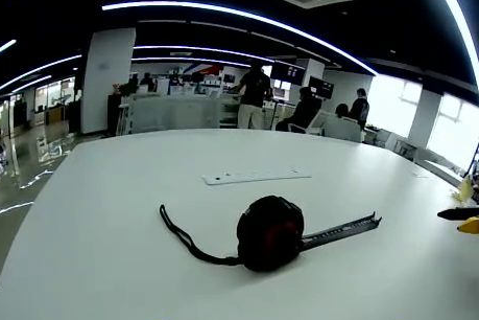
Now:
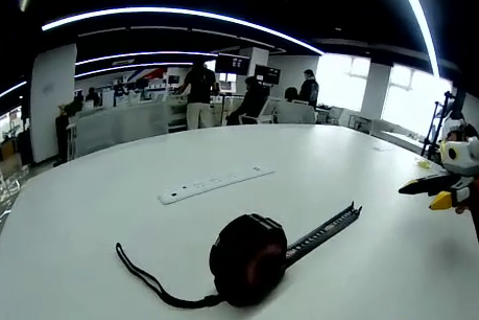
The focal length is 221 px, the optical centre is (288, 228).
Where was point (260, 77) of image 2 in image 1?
[313, 90]
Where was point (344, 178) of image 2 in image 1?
[374, 193]
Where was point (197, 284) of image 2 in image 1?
[223, 246]
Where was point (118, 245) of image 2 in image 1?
[162, 206]
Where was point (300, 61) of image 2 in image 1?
[354, 78]
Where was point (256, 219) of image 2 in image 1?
[281, 200]
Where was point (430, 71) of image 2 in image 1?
[478, 105]
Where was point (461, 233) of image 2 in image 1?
[476, 260]
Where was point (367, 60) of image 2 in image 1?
[419, 86]
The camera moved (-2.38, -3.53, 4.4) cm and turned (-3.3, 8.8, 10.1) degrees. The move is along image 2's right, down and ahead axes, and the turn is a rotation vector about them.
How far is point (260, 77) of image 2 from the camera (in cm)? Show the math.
Same point in image 1: (313, 90)
Lens distortion: too large to triangulate
Depth ≈ 353.2 cm
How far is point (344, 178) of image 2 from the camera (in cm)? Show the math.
Same point in image 1: (374, 193)
Lens distortion: too large to triangulate
Depth ≈ 60.1 cm
